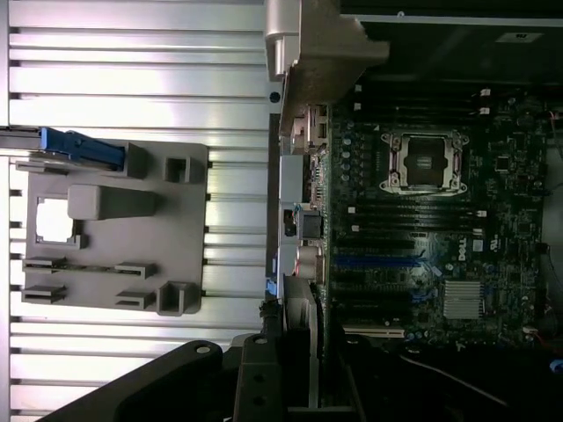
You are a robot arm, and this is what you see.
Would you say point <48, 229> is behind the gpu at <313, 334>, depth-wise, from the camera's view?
Yes
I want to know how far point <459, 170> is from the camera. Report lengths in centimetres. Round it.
Approximately 39 centimetres
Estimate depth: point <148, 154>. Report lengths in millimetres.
Approximately 418 millimetres
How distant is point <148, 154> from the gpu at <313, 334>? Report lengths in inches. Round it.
Approximately 14 inches
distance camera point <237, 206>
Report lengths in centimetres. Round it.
Approximately 42 centimetres
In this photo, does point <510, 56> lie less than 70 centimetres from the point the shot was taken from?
Yes
